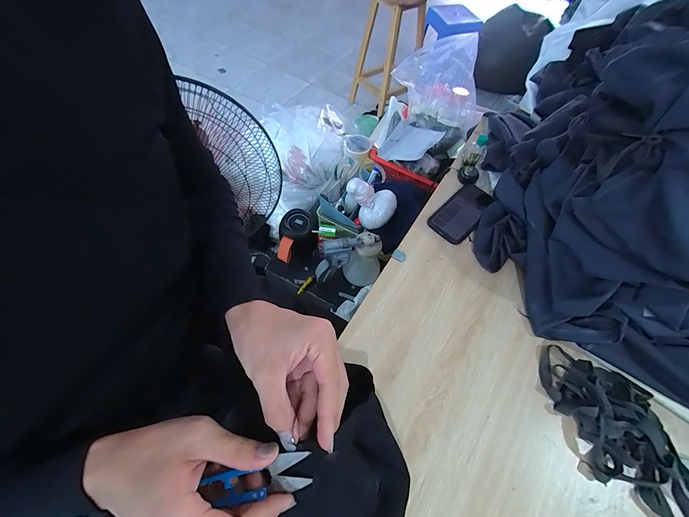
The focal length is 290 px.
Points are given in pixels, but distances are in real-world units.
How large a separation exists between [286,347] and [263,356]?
0.072 feet

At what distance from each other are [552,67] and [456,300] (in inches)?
33.41

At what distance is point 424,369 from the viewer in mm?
450

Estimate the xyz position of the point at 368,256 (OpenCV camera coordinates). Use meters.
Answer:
(0.063, -0.005, 0.777)

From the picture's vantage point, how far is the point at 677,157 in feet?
1.134

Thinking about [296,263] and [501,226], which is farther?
[296,263]

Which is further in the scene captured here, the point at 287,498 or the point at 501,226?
the point at 501,226

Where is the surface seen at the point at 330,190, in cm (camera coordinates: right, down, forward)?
(-4.3, -21.2, 91.9)

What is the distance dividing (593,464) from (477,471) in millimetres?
162

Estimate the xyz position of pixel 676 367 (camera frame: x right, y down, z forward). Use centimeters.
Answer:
(49.0, 16.1, 43.4)

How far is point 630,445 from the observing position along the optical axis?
1.303ft

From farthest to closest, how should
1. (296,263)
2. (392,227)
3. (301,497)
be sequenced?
(296,263), (392,227), (301,497)

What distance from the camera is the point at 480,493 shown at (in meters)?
0.376

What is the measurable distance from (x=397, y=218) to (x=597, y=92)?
18.41 inches

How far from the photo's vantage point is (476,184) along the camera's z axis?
64.0 cm

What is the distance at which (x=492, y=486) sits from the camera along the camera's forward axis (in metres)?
0.379

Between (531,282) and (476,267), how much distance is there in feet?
0.310

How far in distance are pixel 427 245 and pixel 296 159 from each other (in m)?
0.944

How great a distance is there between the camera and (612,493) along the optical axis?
38.3 centimetres

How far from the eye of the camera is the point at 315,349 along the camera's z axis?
0.266 meters

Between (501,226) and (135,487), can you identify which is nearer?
(135,487)

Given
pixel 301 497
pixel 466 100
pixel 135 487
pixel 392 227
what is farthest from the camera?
pixel 466 100

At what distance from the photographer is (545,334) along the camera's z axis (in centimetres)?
47.9
